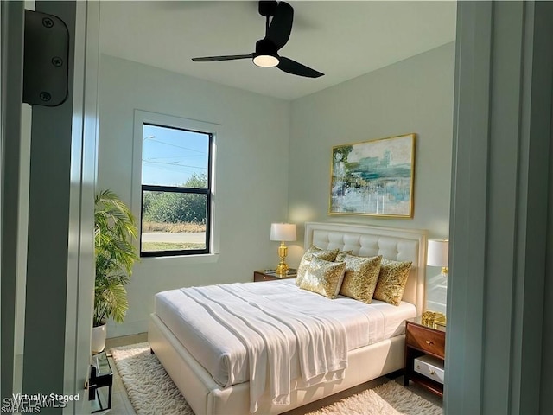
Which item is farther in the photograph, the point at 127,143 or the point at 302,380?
the point at 127,143

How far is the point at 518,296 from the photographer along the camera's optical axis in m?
0.64

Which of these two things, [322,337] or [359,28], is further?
[359,28]

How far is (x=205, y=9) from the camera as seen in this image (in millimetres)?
2578

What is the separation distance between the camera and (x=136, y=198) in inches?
147

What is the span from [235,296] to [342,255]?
4.10ft

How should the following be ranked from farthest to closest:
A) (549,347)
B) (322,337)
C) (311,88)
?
1. (311,88)
2. (322,337)
3. (549,347)

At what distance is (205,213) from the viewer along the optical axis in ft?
14.2

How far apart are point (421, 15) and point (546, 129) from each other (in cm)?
245

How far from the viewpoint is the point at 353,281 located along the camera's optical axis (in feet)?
10.3

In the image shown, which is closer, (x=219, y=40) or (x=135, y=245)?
(x=219, y=40)

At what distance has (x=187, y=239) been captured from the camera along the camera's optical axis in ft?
13.7

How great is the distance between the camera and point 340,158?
4.11 m

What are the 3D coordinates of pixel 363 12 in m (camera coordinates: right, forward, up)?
(0.68, 2.56, 1.52)

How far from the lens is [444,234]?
3045mm

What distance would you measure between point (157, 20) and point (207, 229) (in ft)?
8.02

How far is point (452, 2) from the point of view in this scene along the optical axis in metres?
2.38

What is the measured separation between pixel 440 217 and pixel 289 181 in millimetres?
2334

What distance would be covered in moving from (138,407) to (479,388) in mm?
2395

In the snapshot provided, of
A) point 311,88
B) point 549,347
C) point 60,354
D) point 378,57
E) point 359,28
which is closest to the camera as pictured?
point 60,354

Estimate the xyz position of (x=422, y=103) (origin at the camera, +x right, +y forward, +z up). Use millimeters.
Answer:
(1462, 3285, 1045)

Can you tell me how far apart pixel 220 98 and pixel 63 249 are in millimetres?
4186

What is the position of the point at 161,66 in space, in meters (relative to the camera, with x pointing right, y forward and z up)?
(-1.32, 3.75, 1.62)
